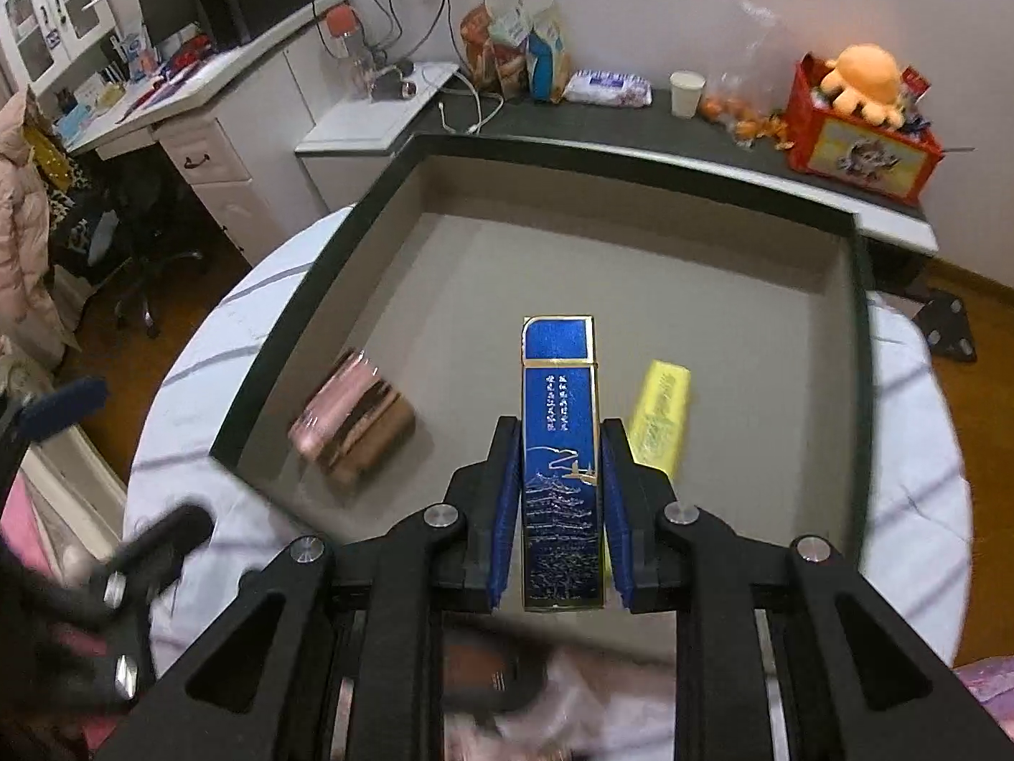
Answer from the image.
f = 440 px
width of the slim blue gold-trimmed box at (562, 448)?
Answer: Around 0.018 metres.
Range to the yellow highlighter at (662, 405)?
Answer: Around 0.203 metres.
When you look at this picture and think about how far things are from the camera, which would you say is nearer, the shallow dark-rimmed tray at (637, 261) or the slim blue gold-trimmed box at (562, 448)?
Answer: The slim blue gold-trimmed box.
